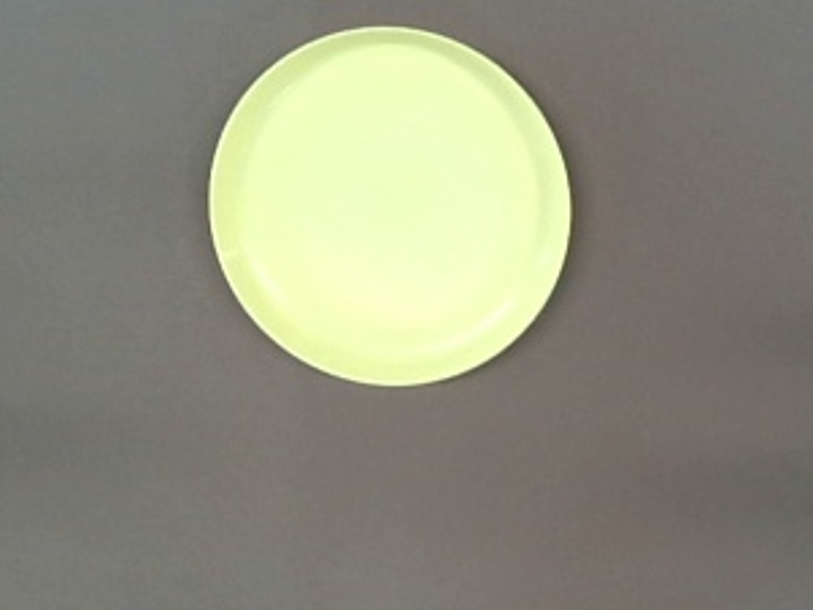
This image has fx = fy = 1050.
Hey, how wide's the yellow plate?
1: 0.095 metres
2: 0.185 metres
2
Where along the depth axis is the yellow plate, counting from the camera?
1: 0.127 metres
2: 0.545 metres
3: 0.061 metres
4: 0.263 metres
2
